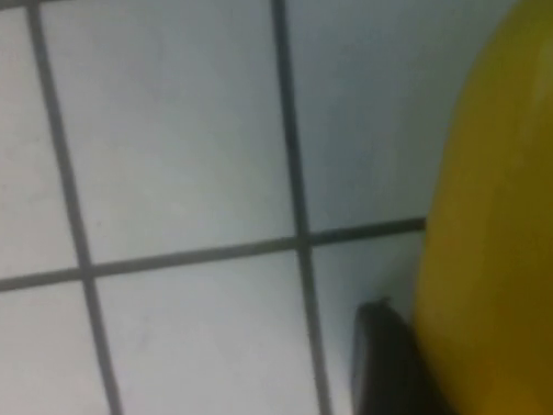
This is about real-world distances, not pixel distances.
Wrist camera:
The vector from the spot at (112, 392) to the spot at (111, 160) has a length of 0.046 m.
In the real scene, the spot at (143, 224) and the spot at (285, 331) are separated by 0.034 m, point to point.
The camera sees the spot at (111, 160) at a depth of 0.119 m.
